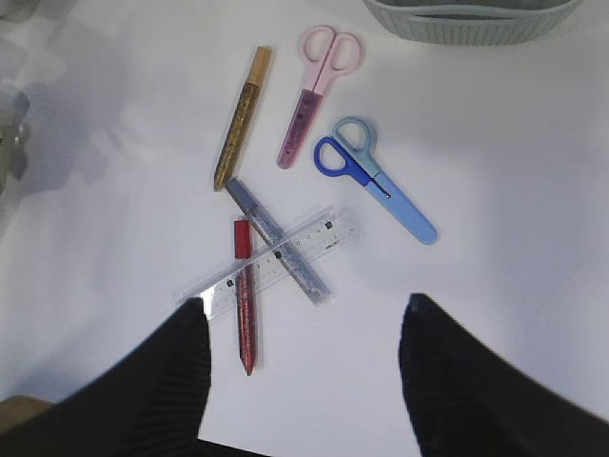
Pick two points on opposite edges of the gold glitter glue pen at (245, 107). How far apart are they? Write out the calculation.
Physical span ≈ 12.9 cm
Edge pixels: (219, 190), (266, 47)
Apparent span = √((266 - 219)² + (190 - 47)²) = 151 px
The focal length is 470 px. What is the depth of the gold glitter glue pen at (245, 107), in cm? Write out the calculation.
Depth = focal length × physical span / apparent span = 470 × 12.9 / 151 = 40.2 cm
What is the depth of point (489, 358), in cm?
8.7
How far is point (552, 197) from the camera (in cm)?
34.5
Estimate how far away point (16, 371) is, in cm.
48.1
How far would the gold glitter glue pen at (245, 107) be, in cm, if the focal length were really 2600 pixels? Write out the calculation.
Depth = focal length × physical span / apparent span = 2600 × 12.9 / 151 = 222.1 cm
